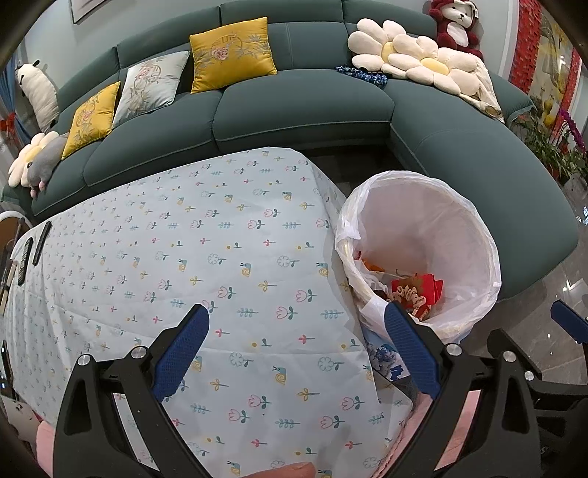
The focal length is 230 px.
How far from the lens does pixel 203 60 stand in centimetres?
78.8

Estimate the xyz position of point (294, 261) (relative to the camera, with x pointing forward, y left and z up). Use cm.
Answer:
(28.9, 0.1, -2.9)

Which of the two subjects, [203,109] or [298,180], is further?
[203,109]

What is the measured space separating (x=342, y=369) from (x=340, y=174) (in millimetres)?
954

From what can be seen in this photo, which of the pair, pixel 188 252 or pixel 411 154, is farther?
pixel 411 154

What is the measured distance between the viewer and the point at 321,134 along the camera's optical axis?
2.579 feet

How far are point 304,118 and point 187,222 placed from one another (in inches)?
23.41

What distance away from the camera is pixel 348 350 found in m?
0.220

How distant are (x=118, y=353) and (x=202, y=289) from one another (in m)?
0.172

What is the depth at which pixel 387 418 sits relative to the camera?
0.661 ft

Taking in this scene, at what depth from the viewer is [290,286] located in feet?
0.886

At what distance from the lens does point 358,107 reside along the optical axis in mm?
720

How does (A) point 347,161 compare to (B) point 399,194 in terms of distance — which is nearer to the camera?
(B) point 399,194

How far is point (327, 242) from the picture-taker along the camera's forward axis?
0.987 ft

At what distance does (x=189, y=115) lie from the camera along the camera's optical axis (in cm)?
73.1

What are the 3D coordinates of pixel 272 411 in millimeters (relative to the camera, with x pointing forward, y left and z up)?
(187, 24, -182)

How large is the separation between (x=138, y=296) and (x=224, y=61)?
1.064 meters
